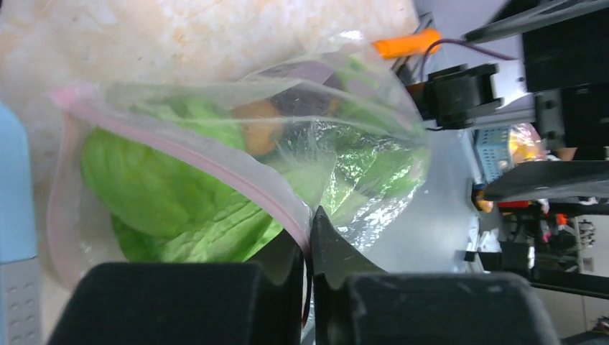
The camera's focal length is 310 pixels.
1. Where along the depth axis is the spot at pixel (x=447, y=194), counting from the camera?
Depth: 28.2 inches.
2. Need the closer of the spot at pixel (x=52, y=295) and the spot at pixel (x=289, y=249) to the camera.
The spot at pixel (x=289, y=249), it seems.
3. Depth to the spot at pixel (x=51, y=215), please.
I'd say 7.5 inches.
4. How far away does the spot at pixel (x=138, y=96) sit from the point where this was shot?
8.8 inches from the camera.
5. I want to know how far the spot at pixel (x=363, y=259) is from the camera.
Around 3.3 inches.
